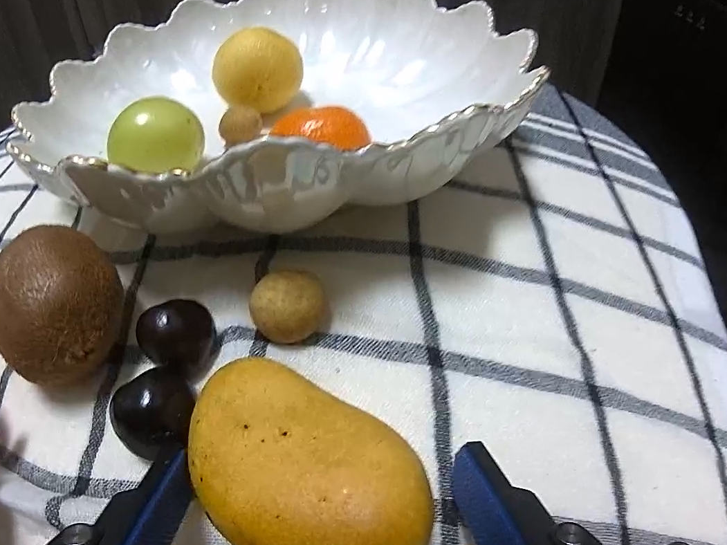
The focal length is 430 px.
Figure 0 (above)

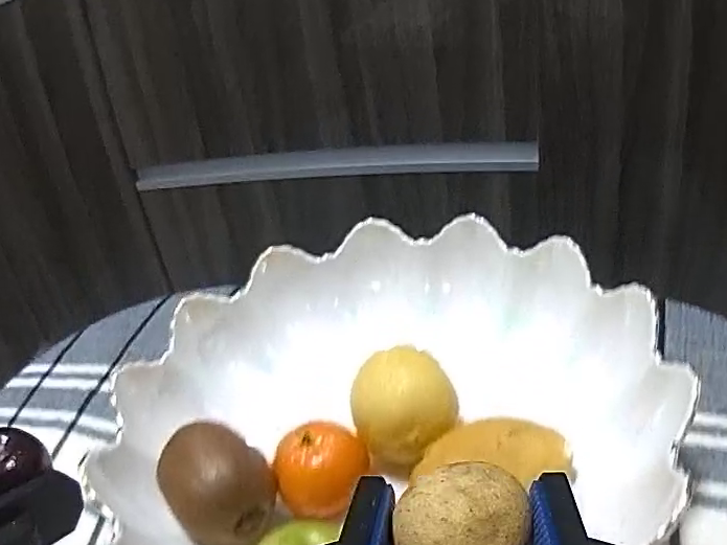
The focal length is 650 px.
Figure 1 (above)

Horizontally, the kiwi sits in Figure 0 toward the left.
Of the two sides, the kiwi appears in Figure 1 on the left.
